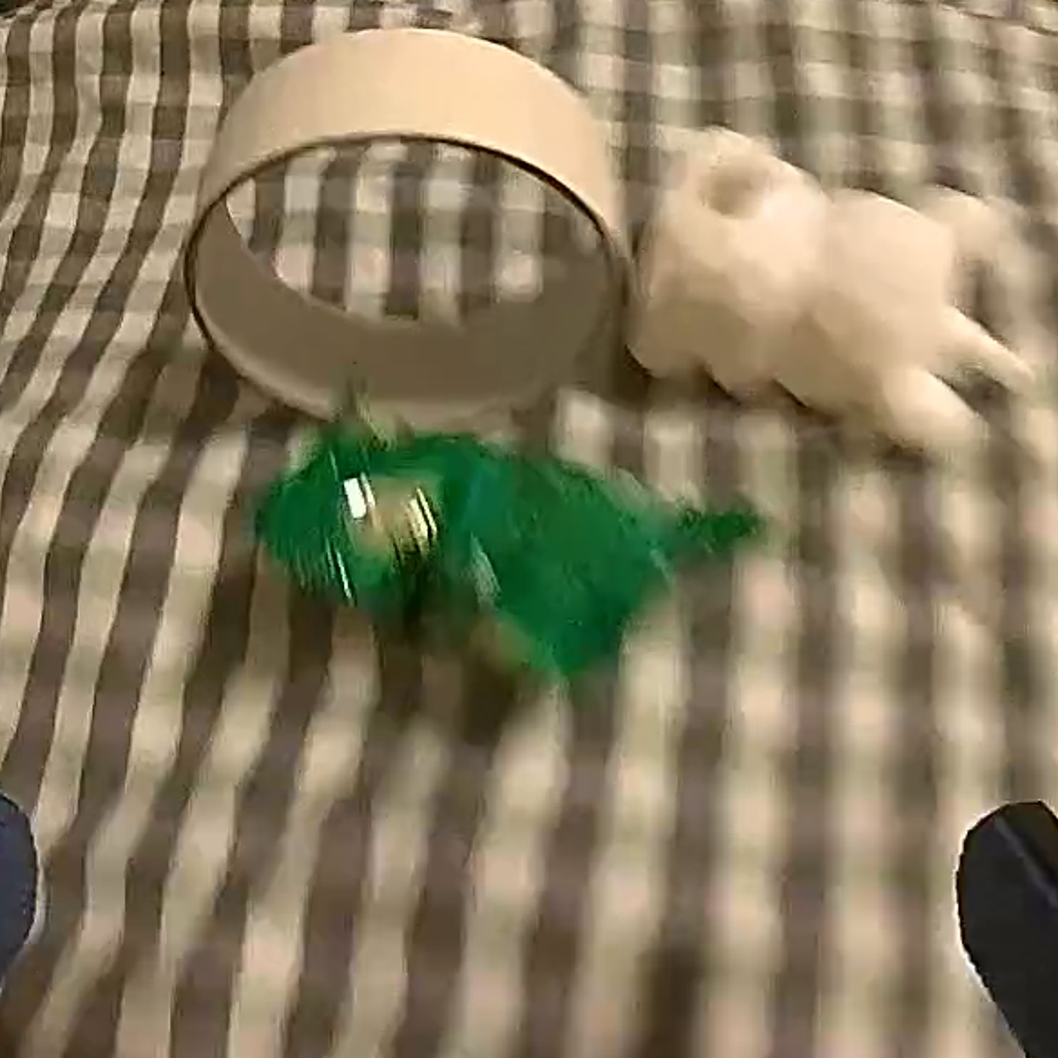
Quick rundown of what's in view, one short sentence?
A pale ring, a white plush-like figure and a shiny green crinkled item on a checkered cloth, with dark gripper tips at the edges.

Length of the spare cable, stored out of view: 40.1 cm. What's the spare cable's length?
40.1 cm

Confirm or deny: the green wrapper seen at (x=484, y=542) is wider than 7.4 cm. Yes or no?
no

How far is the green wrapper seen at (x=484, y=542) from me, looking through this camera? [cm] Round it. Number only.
18

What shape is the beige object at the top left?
A hollow round ring

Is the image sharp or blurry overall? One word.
Blurry

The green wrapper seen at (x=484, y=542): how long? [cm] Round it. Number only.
7

